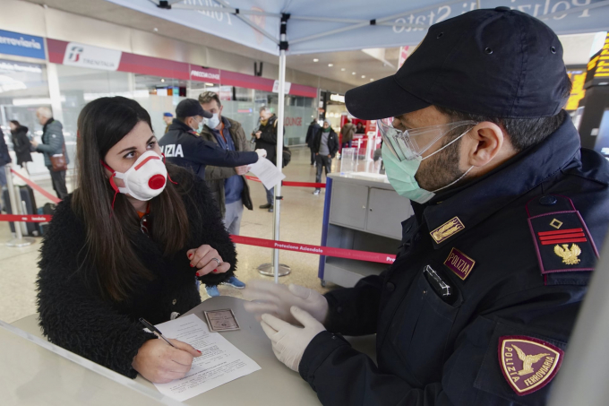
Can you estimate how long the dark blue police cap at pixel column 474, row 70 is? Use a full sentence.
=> Taking its longest dimension, the dark blue police cap at pixel column 474, row 70 measures about 0.301 m.
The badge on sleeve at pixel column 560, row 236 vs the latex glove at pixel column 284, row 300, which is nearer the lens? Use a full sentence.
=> From the camera's viewpoint, the closer of the badge on sleeve at pixel column 560, row 236 and the latex glove at pixel column 284, row 300 is the badge on sleeve.
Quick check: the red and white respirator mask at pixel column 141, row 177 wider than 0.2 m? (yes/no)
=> No
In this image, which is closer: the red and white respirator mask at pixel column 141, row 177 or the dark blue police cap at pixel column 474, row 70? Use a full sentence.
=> Comparing the red and white respirator mask at pixel column 141, row 177 with the dark blue police cap at pixel column 474, row 70, the nearer to the camera is the dark blue police cap.
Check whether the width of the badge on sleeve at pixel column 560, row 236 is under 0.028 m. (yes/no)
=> No
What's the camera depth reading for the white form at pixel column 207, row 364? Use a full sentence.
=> From the lens, the white form at pixel column 207, row 364 is about 0.684 m away.
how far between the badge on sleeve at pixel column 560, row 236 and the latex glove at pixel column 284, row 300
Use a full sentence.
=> The direct distance between the badge on sleeve at pixel column 560, row 236 and the latex glove at pixel column 284, row 300 works out to 0.492 m.
